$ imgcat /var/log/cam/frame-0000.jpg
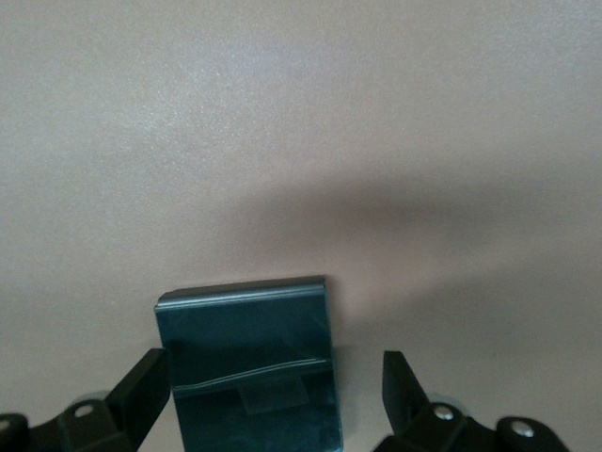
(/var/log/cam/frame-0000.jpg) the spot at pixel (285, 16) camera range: 6 inches.
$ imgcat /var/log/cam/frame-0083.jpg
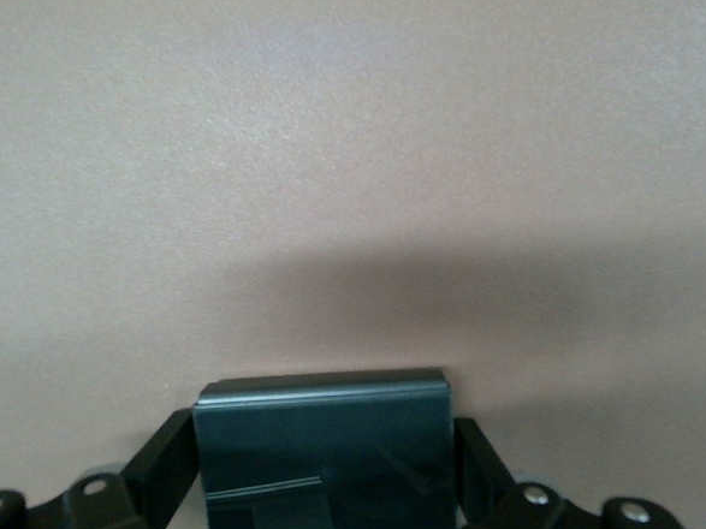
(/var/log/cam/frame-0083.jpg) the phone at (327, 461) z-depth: 5 inches.
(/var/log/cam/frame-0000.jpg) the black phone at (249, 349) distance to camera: 6 inches.
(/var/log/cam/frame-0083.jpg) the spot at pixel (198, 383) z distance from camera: 6 inches.
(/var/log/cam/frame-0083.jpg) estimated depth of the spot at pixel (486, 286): 5 inches.
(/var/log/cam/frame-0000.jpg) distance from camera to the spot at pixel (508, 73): 6 inches.
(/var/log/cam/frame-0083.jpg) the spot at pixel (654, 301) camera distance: 5 inches.
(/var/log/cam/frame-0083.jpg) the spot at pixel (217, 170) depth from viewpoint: 5 inches.
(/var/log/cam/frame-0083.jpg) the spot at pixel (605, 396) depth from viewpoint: 6 inches.
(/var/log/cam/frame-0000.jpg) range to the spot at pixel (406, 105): 6 inches.
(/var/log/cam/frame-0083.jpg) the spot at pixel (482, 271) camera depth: 5 inches.
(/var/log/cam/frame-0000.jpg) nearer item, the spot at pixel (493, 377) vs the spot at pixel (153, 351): The spot at pixel (153, 351).
